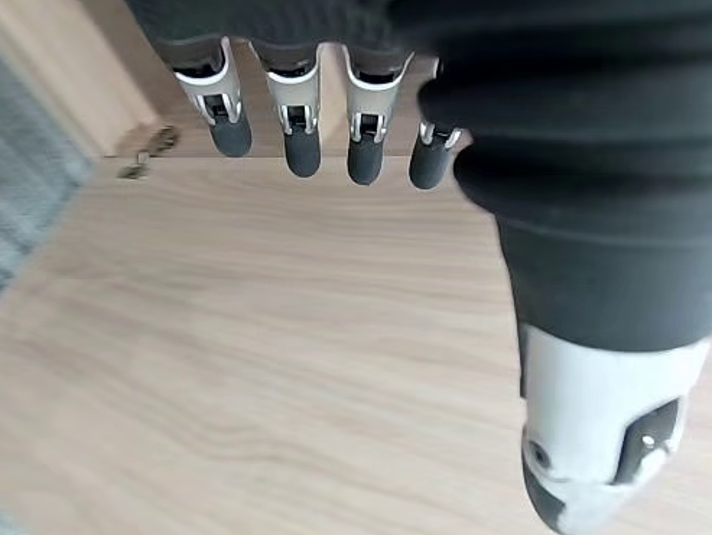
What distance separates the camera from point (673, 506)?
24.2 centimetres

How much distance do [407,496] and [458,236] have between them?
201 millimetres

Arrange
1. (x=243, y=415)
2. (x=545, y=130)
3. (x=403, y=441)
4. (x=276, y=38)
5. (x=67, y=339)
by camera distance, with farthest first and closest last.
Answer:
(x=67, y=339) > (x=243, y=415) > (x=403, y=441) > (x=276, y=38) > (x=545, y=130)

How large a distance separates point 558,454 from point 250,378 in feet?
1.082

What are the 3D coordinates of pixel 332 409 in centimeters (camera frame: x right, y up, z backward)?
(-1.8, -10.8, -34.0)

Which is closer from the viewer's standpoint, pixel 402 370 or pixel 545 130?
pixel 545 130

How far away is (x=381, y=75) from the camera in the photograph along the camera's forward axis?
0.140 metres

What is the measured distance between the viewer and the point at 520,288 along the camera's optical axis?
72mm

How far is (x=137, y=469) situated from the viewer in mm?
374

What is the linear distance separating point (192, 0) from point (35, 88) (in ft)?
2.351

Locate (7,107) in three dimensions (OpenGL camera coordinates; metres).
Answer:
(-0.479, 0.220, -0.609)

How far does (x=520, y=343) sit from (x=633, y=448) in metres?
0.024

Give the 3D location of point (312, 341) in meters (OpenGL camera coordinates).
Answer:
(-0.037, -0.063, -0.378)

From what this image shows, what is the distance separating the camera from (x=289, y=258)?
0.435m

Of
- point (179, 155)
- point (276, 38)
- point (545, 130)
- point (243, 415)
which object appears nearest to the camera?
point (545, 130)

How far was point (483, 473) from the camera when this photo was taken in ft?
0.925

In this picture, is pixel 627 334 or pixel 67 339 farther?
pixel 67 339

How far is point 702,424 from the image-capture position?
255 mm

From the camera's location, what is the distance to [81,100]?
0.635 m

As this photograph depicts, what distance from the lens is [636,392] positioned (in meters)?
0.070

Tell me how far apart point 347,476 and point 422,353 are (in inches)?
4.00

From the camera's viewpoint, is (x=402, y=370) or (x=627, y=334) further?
(x=402, y=370)
